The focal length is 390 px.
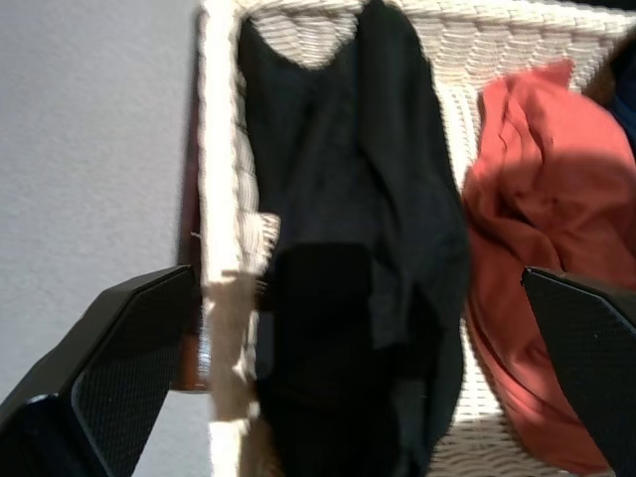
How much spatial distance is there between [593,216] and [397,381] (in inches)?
7.14

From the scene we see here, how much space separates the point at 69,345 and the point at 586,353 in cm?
10.5

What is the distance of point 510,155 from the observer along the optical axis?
28.2cm

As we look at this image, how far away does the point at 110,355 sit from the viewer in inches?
2.90

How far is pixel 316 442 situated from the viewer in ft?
0.641

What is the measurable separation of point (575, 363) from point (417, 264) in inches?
5.42

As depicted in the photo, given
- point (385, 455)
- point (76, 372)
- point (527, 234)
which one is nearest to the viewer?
point (76, 372)

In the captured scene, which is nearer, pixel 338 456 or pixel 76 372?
pixel 76 372

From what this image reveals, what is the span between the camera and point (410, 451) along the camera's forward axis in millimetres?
197

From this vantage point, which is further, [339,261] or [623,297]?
[339,261]

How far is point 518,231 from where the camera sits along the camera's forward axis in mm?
269

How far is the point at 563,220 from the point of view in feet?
0.870

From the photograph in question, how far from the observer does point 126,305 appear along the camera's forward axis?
0.081 meters

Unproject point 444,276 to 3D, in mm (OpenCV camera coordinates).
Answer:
(78, 21, 234)

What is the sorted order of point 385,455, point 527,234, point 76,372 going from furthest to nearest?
point 527,234 > point 385,455 > point 76,372

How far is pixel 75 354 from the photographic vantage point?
69 millimetres

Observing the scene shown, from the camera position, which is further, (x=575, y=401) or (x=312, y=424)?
(x=312, y=424)

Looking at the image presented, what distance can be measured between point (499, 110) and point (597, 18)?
7.8cm

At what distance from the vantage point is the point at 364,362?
0.662 feet

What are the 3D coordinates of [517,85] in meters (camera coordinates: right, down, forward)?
(0.155, -0.120, 0.296)

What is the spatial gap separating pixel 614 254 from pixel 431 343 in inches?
5.99

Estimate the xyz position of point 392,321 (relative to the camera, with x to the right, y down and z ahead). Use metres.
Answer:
(0.042, 0.043, 0.210)
